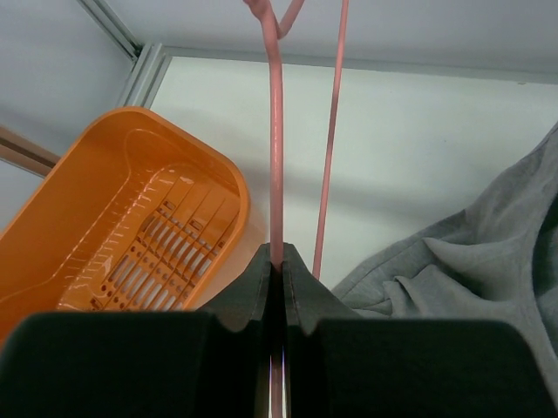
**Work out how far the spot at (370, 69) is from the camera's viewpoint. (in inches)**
23.0 inches

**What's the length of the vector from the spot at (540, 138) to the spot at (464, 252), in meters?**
0.285 meters

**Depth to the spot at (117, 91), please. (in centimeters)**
74.1 centimeters

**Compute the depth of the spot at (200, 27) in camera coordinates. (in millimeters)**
632 millimeters

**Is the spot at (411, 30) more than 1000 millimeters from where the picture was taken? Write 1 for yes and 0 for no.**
0

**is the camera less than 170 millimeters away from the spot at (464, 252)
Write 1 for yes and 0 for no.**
0

